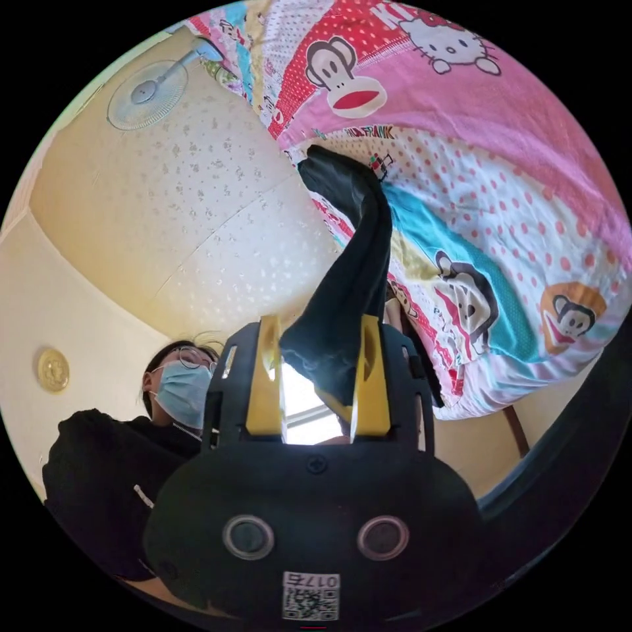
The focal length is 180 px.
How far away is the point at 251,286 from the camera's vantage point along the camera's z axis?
1.881 meters

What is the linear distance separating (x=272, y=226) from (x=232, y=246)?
1.346 feet

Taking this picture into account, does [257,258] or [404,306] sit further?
[257,258]

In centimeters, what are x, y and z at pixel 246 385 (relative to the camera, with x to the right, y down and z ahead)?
(-2.9, 2.6, 7.2)

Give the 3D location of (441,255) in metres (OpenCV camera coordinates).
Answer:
(0.197, -0.106, 0.239)

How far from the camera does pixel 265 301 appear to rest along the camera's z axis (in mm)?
2096

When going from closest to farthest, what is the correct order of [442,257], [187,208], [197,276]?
[442,257] → [187,208] → [197,276]

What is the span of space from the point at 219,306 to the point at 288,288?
0.842 metres

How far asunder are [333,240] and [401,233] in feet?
4.894

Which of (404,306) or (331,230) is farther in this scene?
(331,230)

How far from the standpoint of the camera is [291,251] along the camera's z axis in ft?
5.542

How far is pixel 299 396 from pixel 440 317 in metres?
1.927

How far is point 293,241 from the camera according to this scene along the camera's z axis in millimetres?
1610

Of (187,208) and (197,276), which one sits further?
(197,276)

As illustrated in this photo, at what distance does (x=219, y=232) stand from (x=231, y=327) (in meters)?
1.290

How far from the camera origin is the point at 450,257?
217 millimetres

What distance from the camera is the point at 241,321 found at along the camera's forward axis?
7.332 feet

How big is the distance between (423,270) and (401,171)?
19.0 centimetres

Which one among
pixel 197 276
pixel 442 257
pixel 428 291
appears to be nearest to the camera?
pixel 442 257

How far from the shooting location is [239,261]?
5.319ft

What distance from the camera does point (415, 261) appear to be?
33.8cm

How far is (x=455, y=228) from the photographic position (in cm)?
17.0

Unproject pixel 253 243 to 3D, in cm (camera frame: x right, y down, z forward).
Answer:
(-56.9, -71.2, 152.6)
